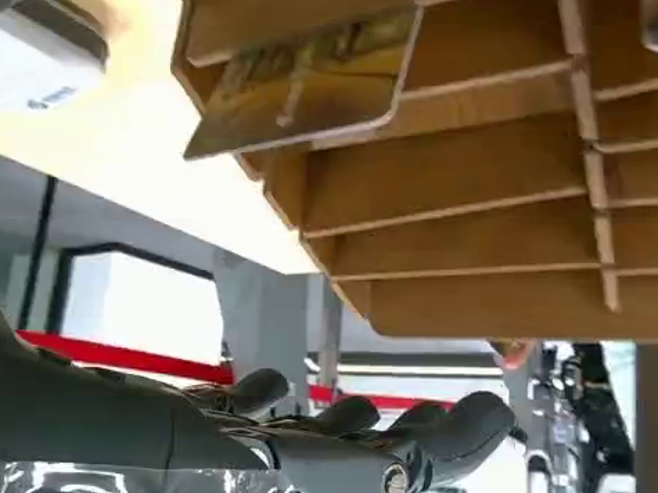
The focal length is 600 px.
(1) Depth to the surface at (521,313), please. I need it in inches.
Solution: 8.7 inches.
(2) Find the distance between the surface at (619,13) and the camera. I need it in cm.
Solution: 14.5 centimeters.
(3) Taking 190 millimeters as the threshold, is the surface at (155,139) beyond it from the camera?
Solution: Yes.
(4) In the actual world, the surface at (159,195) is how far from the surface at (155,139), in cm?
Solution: 11.7 centimeters.
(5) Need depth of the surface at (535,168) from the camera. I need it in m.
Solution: 0.175 meters.
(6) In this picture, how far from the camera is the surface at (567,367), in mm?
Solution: 1992 millimeters.
